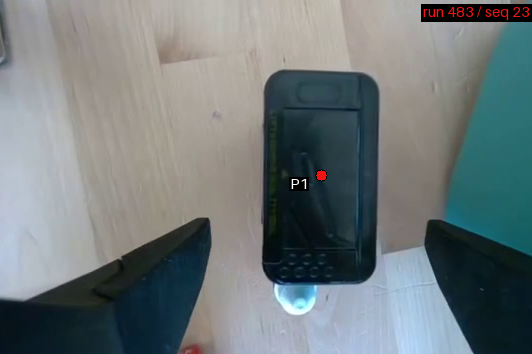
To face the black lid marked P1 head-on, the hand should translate 0.3 centimeters left and 2.8 centimeters up.
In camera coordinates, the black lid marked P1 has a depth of 8.2 centimeters.
